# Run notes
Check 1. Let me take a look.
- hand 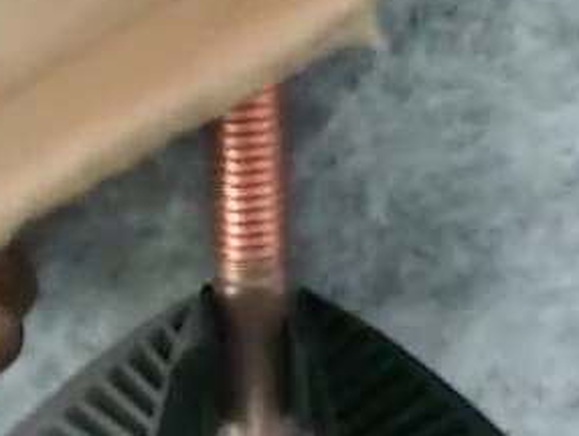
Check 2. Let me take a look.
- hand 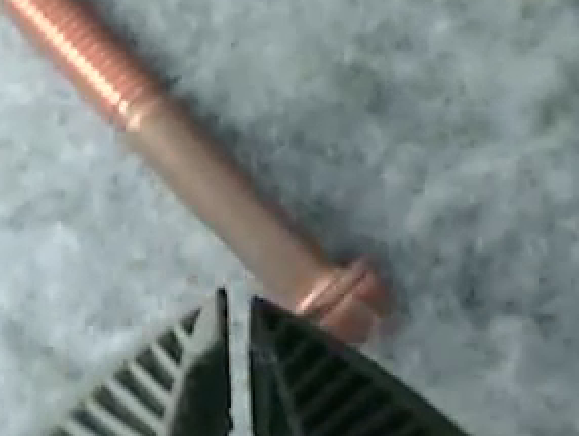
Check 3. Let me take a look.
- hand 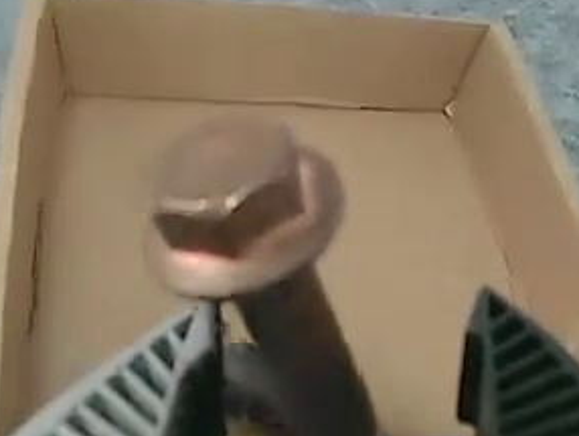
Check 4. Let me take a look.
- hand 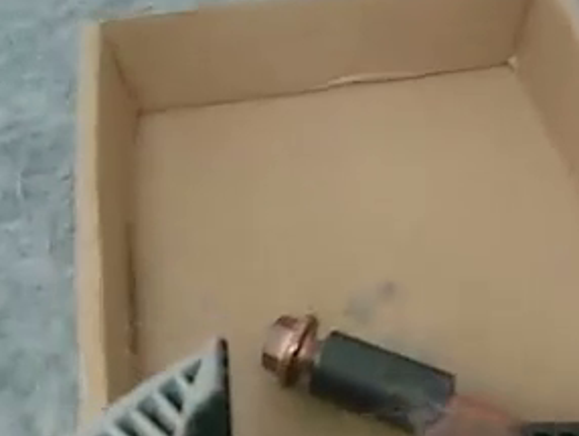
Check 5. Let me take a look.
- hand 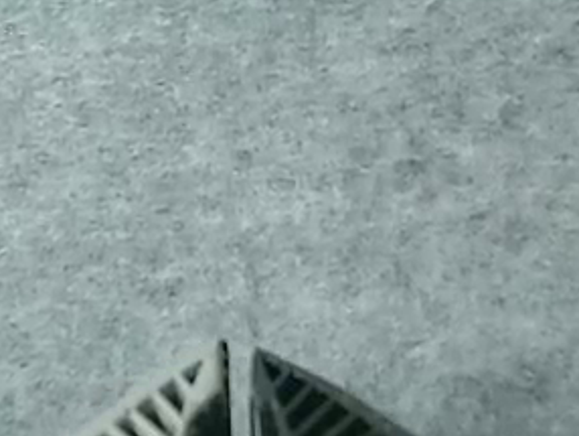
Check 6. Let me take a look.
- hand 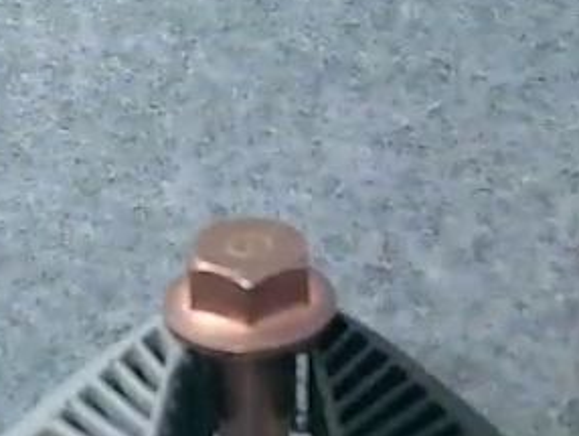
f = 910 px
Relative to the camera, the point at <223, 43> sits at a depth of 31.4 centimeters.
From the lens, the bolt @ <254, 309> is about 11.7 centimeters away.
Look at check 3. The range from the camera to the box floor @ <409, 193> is 31.2 centimeters.
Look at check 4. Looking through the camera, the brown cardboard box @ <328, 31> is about 31.4 centimeters away.
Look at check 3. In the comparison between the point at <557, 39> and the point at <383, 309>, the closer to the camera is the point at <383, 309>.
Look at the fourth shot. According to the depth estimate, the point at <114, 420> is 10.3 centimeters from the camera.
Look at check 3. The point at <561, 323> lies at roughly 26.3 centimeters from the camera.
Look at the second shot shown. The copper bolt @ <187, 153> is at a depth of 15.2 centimeters.
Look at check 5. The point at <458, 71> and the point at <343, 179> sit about 4.3 centimeters from each other.
